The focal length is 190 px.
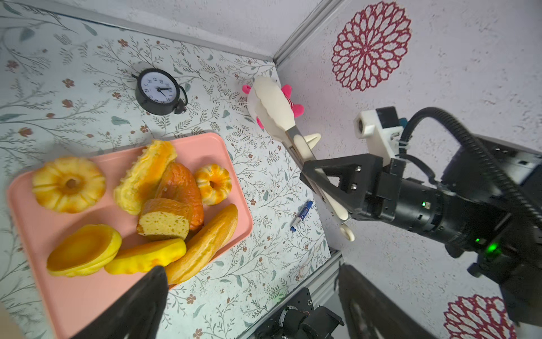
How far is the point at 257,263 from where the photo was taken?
1.632 ft

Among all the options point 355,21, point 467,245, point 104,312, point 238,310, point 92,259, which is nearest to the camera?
point 104,312

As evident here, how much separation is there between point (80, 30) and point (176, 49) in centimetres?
19.3

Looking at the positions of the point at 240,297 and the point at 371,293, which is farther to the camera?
the point at 240,297

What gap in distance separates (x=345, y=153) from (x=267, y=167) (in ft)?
0.93

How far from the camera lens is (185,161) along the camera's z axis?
445mm

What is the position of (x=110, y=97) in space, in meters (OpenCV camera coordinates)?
(-0.299, -0.137, 0.392)

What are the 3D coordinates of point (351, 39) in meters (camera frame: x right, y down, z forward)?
(0.291, -0.364, 0.571)

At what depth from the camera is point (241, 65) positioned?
0.63 m

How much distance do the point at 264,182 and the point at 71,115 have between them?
17.59 inches

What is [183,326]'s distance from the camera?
37.4 centimetres

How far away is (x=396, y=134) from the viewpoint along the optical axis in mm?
242

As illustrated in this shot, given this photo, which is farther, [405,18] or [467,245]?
[405,18]

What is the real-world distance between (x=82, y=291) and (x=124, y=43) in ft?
1.55

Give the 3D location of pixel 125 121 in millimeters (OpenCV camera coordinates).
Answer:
(-272, -92, 397)

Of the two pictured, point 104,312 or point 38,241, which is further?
point 38,241

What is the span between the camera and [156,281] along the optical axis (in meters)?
0.09

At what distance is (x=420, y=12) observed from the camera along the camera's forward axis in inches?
17.57

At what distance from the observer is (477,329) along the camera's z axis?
1.504ft

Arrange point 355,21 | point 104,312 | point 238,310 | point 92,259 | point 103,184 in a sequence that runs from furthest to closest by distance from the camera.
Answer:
point 355,21 → point 238,310 → point 103,184 → point 92,259 → point 104,312

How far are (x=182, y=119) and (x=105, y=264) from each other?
1.025 ft

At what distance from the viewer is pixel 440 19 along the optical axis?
42.4 cm

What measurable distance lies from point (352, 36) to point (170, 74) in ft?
1.76
